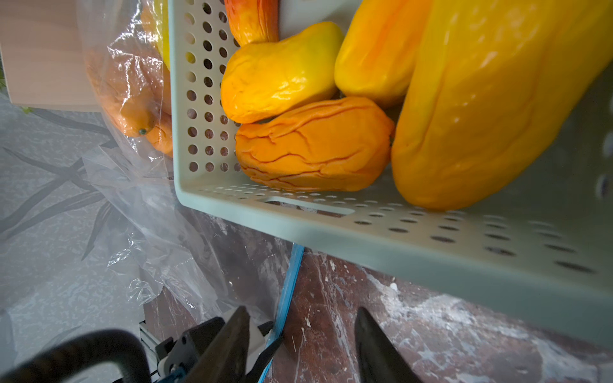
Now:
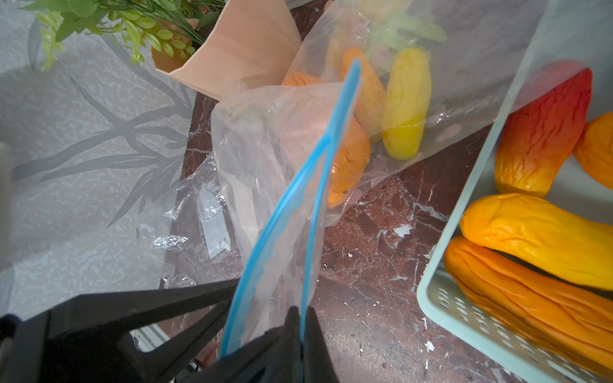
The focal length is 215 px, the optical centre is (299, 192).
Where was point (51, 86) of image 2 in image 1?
out of view
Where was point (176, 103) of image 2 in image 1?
[111, 137]
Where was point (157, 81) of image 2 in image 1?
[86, 125]
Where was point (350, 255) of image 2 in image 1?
hidden
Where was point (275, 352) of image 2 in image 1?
on the gripper
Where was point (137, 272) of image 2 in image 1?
[124, 292]
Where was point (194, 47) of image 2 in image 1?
hidden
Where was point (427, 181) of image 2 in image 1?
hidden
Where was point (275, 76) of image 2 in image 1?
hidden
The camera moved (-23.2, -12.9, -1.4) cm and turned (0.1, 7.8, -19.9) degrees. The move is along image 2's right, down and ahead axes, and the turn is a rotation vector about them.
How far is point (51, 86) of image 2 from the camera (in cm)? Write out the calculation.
Match in image 1: out of view, so can't triangulate
Depth by eye ~ 41.5 cm
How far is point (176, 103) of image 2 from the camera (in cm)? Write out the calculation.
Match in image 1: (111, 137)
Lens distortion: small
Corrected for the turn = (111, 137) rotated by (-0.1, -7.8, 19.9) degrees = (89, 56)
Disparity in x = 89 - 176 = -87 px
Pixels from centre = 89 - 299 = -210 px
Depth = (focal length * move right - pixels from centre * move ahead) / disparity = (215 * (-23.2) - (-210) * (-1.4)) / (-87) = (-4988 - 294) / (-87) = -5282 / (-87) = 60.7 cm
